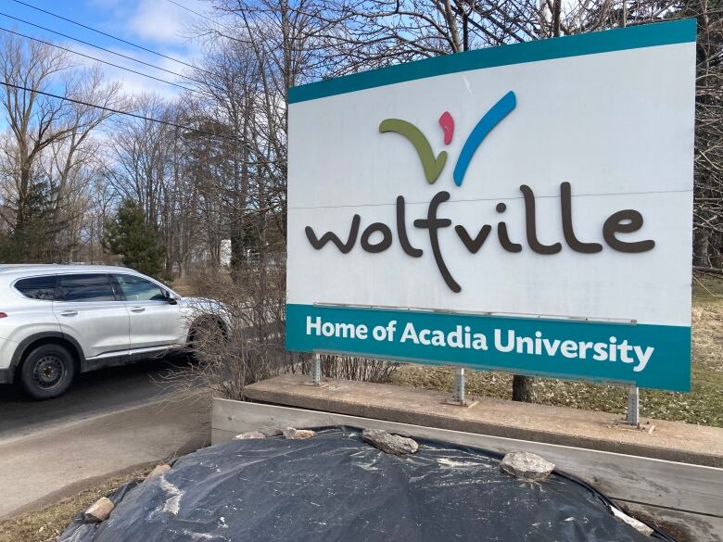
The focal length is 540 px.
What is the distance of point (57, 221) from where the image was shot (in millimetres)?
34594

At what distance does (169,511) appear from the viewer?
2.67 meters

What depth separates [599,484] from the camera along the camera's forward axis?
2.99 m

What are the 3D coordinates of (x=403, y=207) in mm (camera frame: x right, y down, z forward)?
(308, -467, 3941)

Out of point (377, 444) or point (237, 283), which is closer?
point (377, 444)

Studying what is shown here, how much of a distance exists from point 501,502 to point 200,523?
1422mm

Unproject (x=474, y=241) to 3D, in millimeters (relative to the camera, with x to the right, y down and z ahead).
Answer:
(764, -201, 3658)

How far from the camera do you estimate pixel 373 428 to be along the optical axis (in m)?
3.71

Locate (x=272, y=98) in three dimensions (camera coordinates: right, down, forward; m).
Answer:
(-1.82, -3.54, 11.09)

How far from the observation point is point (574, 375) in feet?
10.9

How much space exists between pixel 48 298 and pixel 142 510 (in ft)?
18.5

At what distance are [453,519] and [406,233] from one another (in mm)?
2053

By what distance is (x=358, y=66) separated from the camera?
6.41 metres

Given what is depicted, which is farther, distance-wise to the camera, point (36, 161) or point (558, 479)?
point (36, 161)

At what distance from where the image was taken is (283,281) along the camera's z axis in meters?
5.28

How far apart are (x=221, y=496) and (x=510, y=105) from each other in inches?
114

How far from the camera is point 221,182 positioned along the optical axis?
34.4 feet

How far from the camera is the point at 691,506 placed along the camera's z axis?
2793 millimetres

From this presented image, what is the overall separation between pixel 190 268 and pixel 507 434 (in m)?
5.57

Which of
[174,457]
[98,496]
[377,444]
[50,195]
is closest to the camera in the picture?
[377,444]

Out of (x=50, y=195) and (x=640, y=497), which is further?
(x=50, y=195)

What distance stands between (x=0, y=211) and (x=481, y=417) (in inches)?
1562

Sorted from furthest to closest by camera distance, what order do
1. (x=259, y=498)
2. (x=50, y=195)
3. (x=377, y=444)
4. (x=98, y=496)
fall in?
1. (x=50, y=195)
2. (x=98, y=496)
3. (x=377, y=444)
4. (x=259, y=498)
